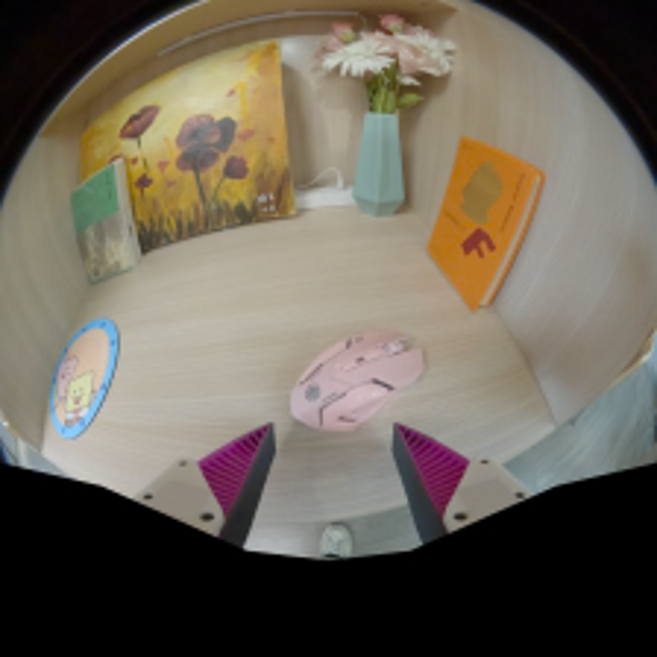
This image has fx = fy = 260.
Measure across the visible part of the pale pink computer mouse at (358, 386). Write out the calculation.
Real size: about 6.2 cm
Edges: (329, 350), (377, 409)
Size in the image = sqrt((377 - 329)^2 + (409 - 350)^2) = 76 px
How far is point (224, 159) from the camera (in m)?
0.344
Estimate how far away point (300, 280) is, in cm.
32.5
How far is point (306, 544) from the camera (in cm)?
64.4
